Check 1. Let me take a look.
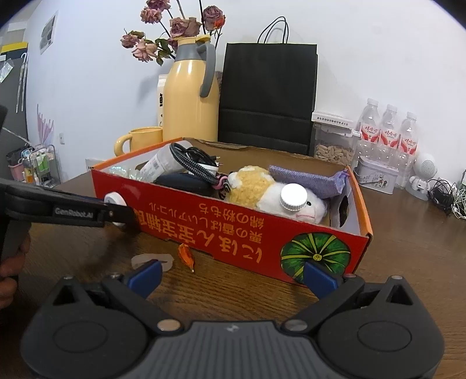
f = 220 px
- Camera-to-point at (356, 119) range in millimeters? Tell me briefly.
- The camera is 510 mm from the point at (356, 119).
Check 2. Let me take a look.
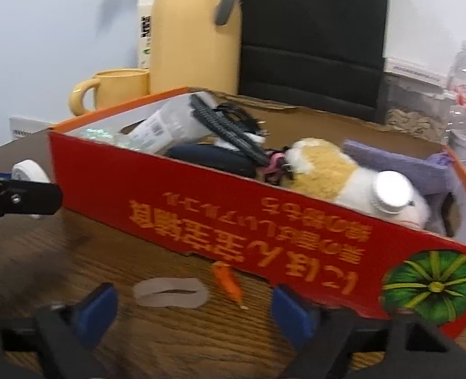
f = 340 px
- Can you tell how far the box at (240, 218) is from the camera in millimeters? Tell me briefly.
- Close to 189 mm.
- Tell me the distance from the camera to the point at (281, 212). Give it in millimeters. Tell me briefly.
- Approximately 176 mm.
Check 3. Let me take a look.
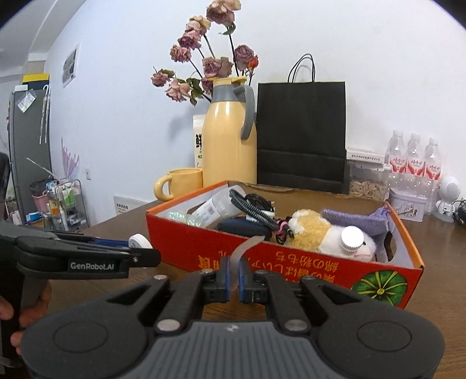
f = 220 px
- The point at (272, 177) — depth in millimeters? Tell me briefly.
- The camera is 596 mm from the point at (272, 177).
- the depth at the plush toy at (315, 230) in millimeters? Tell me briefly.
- Estimated at 242 mm.
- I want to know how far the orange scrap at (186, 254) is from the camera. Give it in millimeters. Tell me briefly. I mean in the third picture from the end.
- Around 207 mm.
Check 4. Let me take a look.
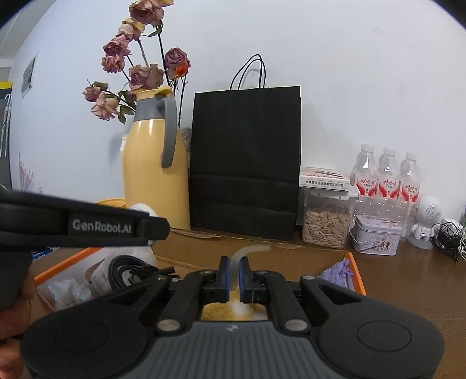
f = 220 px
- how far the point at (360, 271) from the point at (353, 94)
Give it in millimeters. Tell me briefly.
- approx 413 mm
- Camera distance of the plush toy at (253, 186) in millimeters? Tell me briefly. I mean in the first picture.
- The depth is 237 mm.
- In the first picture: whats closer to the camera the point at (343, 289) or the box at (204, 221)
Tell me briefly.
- Looks like the point at (343, 289).
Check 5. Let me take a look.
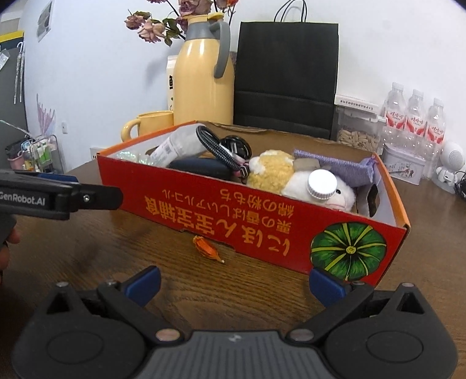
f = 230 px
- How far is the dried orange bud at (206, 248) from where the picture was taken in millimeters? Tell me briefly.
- Maybe 193 mm.
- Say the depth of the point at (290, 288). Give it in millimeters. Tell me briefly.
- I'd estimate 164 mm.
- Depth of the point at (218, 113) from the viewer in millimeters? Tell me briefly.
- Around 469 mm.
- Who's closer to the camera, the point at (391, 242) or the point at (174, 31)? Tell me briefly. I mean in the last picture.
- I'd say the point at (391, 242).
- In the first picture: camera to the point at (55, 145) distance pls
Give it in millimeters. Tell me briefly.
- The camera is 1224 mm from the point at (55, 145).
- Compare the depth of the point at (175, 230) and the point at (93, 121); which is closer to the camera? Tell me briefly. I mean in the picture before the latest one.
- Looks like the point at (175, 230).
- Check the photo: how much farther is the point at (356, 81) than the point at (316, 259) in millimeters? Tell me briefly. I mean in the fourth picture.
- by 139 mm
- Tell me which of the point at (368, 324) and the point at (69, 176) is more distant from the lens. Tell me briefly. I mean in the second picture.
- The point at (69, 176) is farther.
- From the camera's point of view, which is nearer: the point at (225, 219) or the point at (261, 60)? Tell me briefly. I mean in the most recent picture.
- Pretty sure it's the point at (225, 219).
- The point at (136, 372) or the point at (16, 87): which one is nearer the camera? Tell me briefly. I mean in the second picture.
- The point at (136, 372) is nearer.
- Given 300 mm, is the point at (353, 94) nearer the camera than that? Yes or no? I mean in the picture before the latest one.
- no
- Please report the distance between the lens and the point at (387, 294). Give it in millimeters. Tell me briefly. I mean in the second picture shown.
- Estimated at 169 mm.
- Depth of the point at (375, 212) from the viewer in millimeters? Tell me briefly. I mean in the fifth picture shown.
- It's about 206 mm away.
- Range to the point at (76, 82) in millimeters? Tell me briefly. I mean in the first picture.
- It's about 878 mm away.
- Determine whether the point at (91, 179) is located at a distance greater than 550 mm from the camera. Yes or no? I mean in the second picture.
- no
